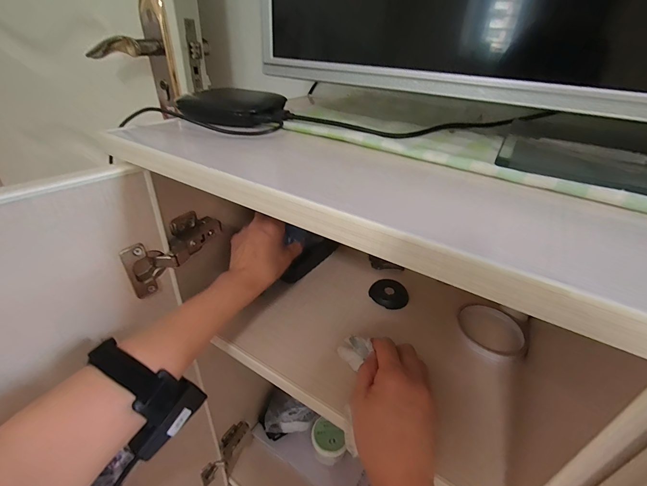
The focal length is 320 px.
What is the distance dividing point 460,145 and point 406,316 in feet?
0.749

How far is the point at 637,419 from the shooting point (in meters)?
0.158

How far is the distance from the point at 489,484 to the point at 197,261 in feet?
1.221

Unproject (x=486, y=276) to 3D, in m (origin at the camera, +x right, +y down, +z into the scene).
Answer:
(0.074, 0.015, 0.144)

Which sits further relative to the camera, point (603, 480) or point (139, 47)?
point (139, 47)

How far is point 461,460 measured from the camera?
0.945ft

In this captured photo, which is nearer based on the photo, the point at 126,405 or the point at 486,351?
the point at 126,405

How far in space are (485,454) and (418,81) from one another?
34.3 centimetres

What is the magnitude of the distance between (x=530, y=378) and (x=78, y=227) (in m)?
0.471

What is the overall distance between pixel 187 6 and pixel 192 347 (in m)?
0.459

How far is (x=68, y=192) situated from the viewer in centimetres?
24.7

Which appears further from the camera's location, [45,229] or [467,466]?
[467,466]

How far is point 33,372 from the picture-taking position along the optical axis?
0.274 meters

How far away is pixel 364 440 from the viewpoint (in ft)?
0.850

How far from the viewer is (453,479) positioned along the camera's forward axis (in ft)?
0.902

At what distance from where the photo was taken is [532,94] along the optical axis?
0.820 ft

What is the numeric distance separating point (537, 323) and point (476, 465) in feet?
0.729

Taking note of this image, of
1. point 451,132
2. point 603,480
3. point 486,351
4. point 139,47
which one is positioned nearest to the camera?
point 603,480

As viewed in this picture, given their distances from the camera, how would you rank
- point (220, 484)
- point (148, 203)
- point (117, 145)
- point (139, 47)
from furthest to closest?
point (220, 484) → point (139, 47) → point (148, 203) → point (117, 145)

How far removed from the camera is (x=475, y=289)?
5.89 inches

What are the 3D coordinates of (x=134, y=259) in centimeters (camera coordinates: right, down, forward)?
(-18.2, 1.6, 30.6)

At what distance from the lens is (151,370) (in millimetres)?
263

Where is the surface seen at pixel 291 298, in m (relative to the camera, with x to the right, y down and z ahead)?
(-0.044, 0.076, 0.435)
